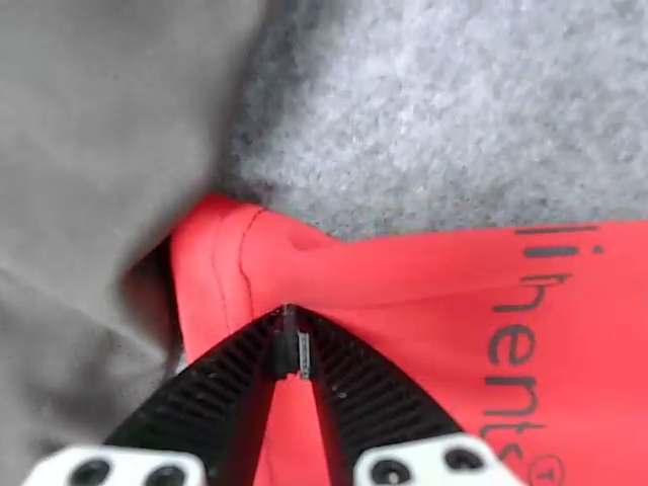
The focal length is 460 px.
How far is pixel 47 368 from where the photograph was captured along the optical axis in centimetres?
10.9

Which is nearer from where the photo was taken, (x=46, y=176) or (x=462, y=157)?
(x=46, y=176)

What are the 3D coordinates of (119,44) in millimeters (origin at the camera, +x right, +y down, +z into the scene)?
(-31, -31, 75)

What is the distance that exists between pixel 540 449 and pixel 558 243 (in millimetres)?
55

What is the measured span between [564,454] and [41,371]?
133 millimetres

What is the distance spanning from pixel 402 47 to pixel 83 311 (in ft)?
0.294

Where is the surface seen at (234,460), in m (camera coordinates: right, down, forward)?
(-0.014, 0.039, 0.081)

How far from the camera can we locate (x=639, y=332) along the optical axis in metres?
0.115

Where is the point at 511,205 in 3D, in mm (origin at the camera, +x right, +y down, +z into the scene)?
(48, -8, 110)

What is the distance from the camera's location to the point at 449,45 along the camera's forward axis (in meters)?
0.099

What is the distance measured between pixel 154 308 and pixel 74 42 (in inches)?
2.37

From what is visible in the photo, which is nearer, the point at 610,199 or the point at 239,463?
the point at 239,463

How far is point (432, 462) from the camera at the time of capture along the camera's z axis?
0.240 ft

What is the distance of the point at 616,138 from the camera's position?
0.344ft

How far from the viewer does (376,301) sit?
116 mm

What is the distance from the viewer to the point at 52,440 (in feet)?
0.375

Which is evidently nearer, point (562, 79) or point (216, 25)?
point (216, 25)

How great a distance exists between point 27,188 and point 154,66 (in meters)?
0.033

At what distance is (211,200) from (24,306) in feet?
0.156

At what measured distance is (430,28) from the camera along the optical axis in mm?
98

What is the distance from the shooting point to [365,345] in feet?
0.344
